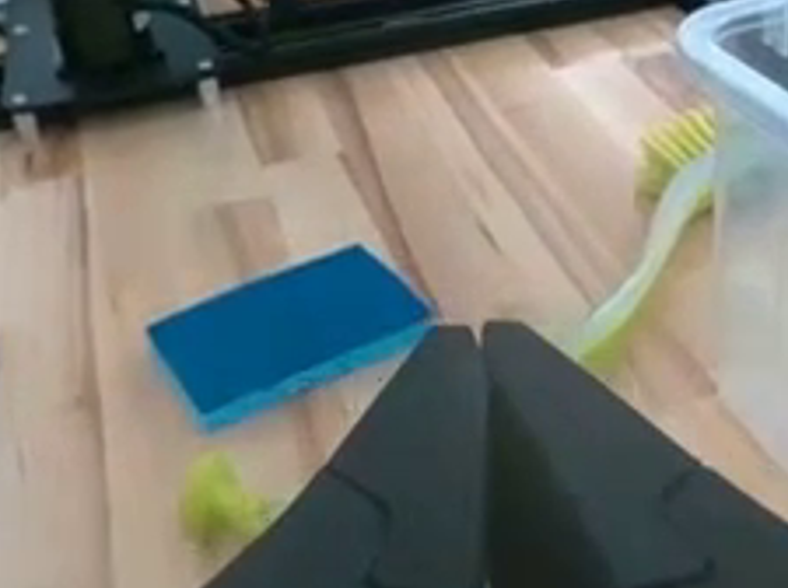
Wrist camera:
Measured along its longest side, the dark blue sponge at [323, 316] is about 10.3 centimeters.
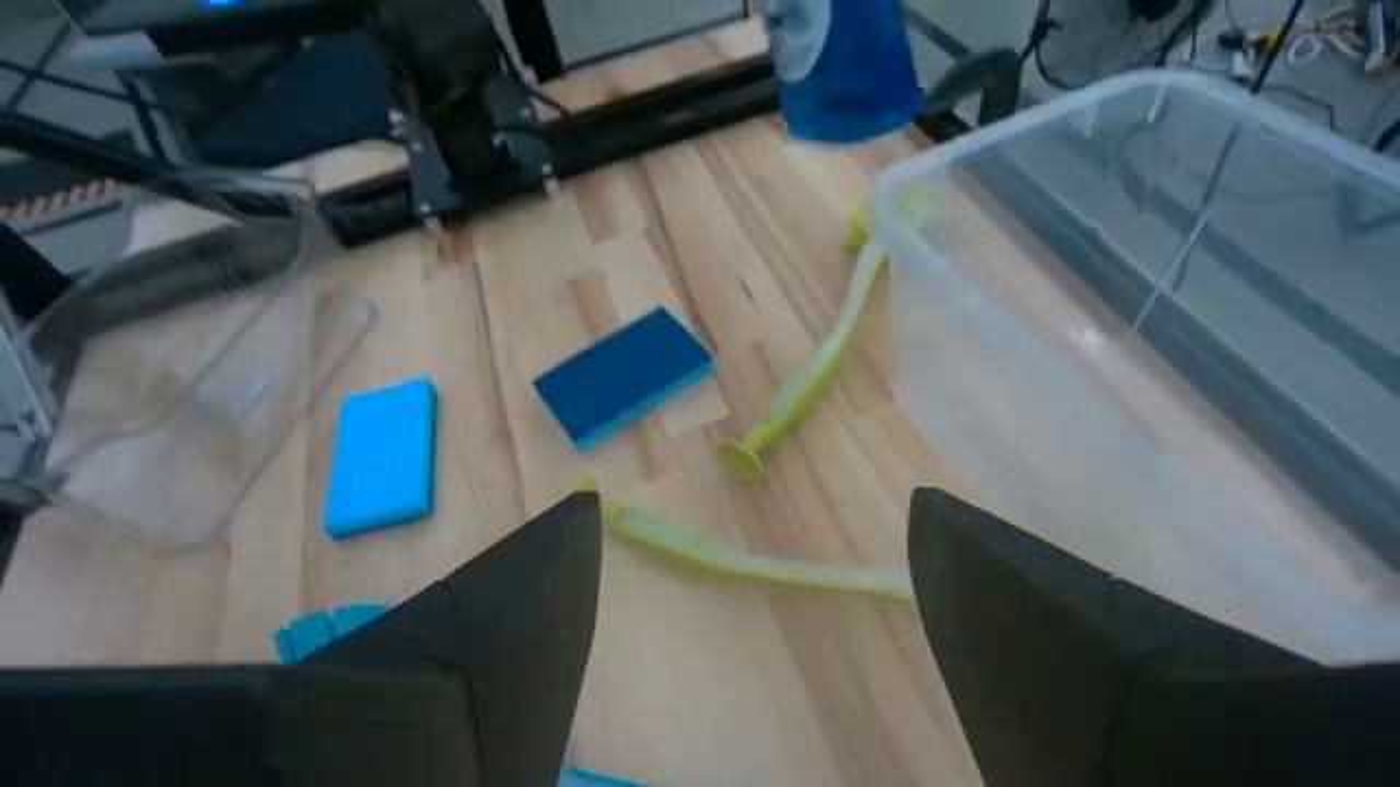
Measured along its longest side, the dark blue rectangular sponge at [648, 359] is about 10.3 centimeters.
